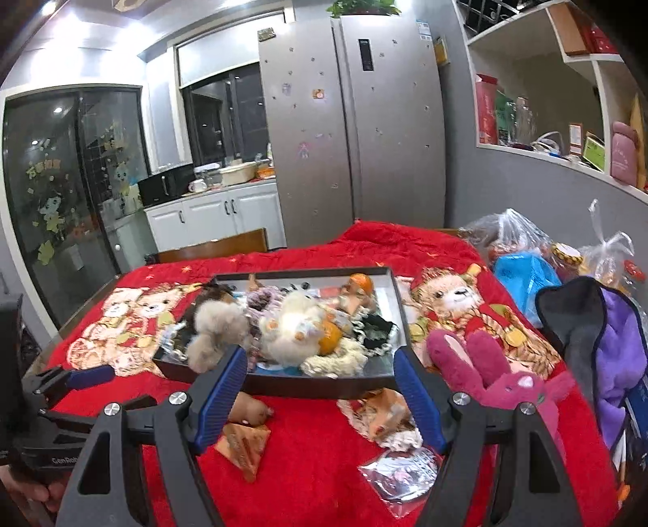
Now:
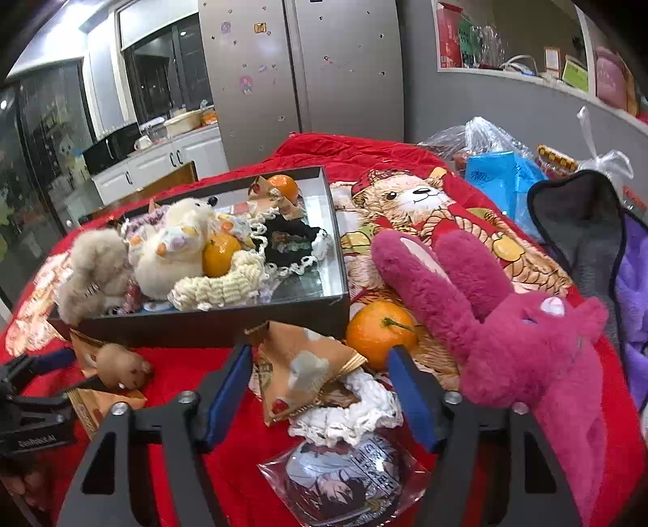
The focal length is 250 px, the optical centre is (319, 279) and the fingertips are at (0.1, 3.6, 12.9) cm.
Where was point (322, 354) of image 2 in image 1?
[403, 404]
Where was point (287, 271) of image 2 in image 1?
[372, 352]
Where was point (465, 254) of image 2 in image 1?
[483, 347]
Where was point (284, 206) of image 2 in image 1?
[366, 301]
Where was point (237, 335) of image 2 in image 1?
[343, 392]
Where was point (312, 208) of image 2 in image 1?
[381, 299]
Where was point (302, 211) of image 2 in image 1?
[375, 303]
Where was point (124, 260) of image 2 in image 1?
[248, 330]
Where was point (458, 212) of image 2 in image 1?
[485, 310]
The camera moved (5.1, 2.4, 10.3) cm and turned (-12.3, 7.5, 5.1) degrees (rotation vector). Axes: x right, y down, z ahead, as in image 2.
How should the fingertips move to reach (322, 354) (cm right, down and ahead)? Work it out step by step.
In image 1: (403, 404)
Lens distortion: too large to triangulate
Depth: about 10.5 cm
Right of the camera = (x - centre x) * depth / focal length = (322 - 319) * 10.5 / 250 = 0.1 cm
Down from the camera = (y - centre y) * depth / focal length = (354 - 279) * 10.5 / 250 = 3.1 cm
From the fingertips = (right, down, depth) - fingertips = (0.1, 3.1, 10.5) - (0.1, 3.6, 12.9) = (0.0, -0.5, -2.4) cm
Between the fingers? maybe
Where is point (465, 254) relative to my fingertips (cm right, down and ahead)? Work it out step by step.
In image 1: (483, 347)
Lens distortion: too large to triangulate
Depth: about 14.0 cm
Right of the camera: about 9.4 cm
Down from the camera: about -1.6 cm
From the fingertips = (right, down, depth) - fingertips = (9.4, -1.6, 14.0) - (0.1, 3.6, 12.9) = (9.3, -5.2, 1.1) cm
Between the fingers? no
